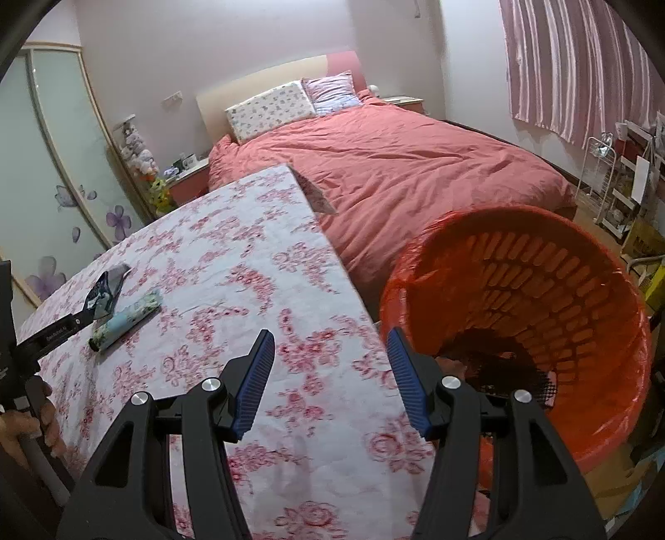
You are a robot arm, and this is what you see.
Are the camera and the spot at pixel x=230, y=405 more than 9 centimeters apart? no
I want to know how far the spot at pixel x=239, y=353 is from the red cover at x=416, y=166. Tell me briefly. Around 92.5 centimeters, point to point.
